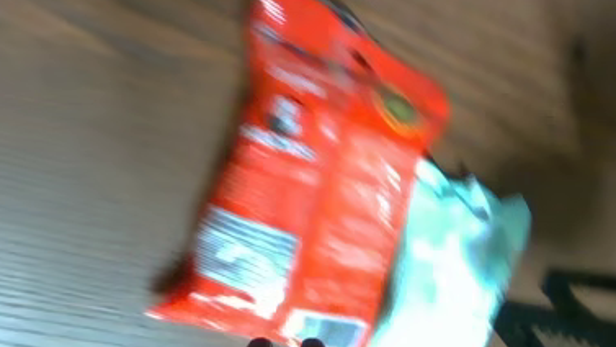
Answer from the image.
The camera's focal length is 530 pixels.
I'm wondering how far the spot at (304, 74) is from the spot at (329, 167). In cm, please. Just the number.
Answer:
4.3
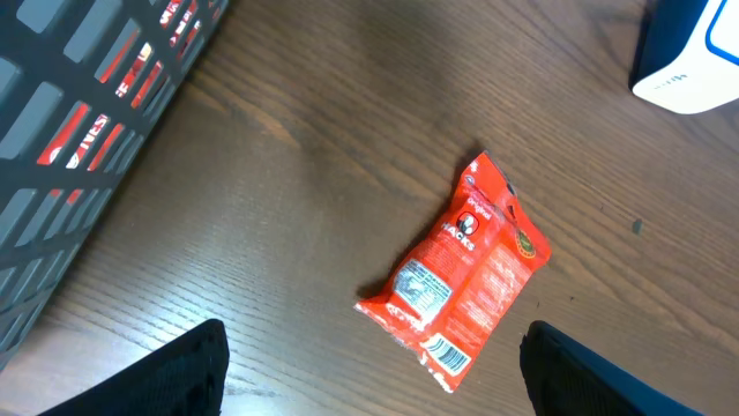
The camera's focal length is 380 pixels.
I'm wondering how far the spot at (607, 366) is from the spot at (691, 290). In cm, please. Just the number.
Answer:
44.8
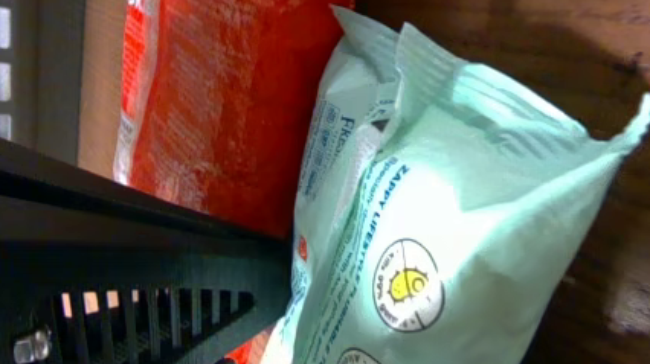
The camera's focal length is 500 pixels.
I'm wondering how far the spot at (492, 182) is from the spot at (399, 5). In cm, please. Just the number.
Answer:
6.0
